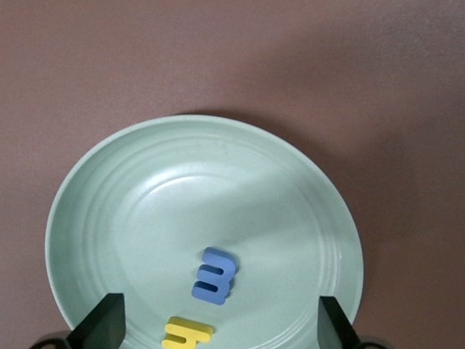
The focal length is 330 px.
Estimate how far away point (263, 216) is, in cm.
21.3
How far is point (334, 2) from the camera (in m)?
0.183
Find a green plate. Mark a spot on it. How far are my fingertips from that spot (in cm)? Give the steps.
Where the fingertips would meet: pixel (222, 312), depth ≈ 16.4 cm
Green plate: pixel (97, 236), depth ≈ 22.3 cm
Forward = object depth − fingertip depth = 22.3 − 16.4 = 5.9 cm
Right of the fingertips ≈ -8.9 cm
Down from the fingertips ≈ -2.9 cm
Total distance = √(forward² + right² + down²) = √(5.9² + (-8.9)² + (-2.9)²) = 11.1 cm
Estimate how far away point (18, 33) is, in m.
0.201
